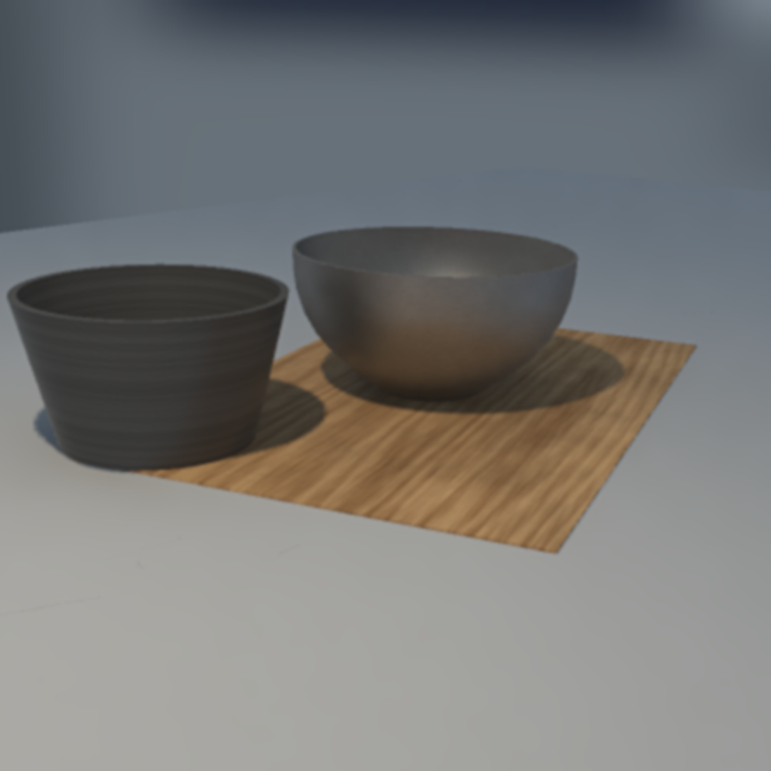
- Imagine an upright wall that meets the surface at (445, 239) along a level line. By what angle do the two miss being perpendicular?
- Approximately 88 degrees
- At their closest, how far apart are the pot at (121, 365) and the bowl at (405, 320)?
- Approximately 22 mm
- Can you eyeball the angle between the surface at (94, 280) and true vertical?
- Approximately 13 degrees
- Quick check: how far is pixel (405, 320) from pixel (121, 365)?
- Approximately 141 mm
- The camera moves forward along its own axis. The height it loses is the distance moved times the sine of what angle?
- Approximately 17 degrees
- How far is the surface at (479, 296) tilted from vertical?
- Approximately 3 degrees
